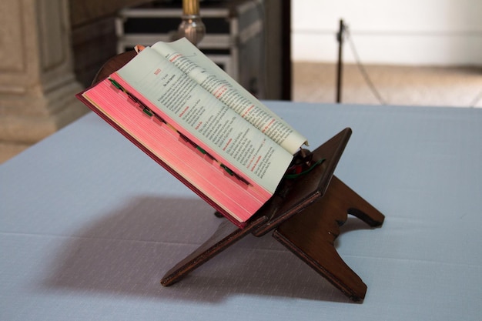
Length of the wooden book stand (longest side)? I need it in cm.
41 centimeters

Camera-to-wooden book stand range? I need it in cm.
140 centimeters

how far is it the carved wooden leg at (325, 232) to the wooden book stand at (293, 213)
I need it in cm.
13 centimeters

